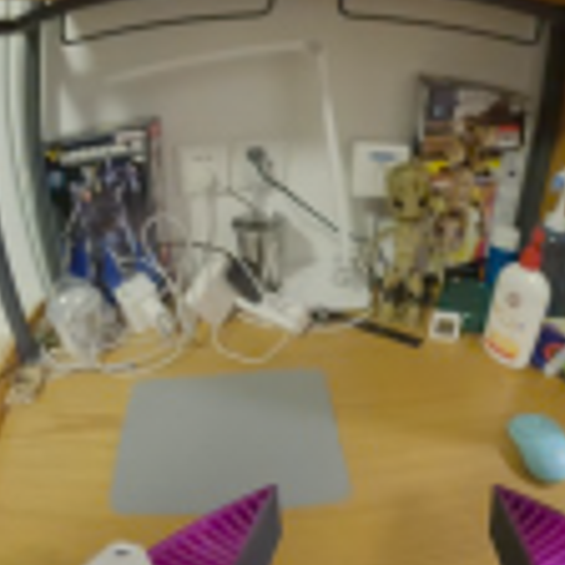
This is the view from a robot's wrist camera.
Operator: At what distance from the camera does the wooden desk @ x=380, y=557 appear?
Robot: About 13.5 in.
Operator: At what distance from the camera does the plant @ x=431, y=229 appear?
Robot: About 27.7 in.
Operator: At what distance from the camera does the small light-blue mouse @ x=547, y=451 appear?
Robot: About 15.1 in.
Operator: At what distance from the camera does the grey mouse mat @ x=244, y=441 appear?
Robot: About 19.0 in.
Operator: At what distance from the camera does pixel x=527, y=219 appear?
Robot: About 28.5 in.
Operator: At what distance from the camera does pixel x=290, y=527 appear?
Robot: About 15.0 in.
